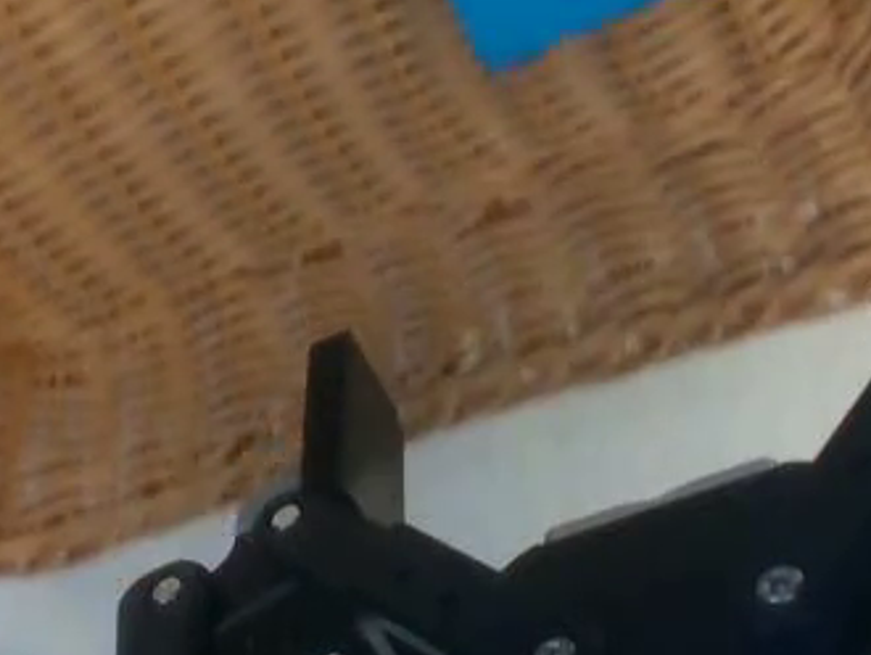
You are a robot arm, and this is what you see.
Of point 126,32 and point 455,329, point 126,32 is lower.
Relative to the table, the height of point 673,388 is 0.0 cm.
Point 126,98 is 1.6 cm above the table.
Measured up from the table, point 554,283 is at 4.0 cm.
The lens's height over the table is 35.1 cm.
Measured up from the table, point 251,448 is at 5.6 cm.
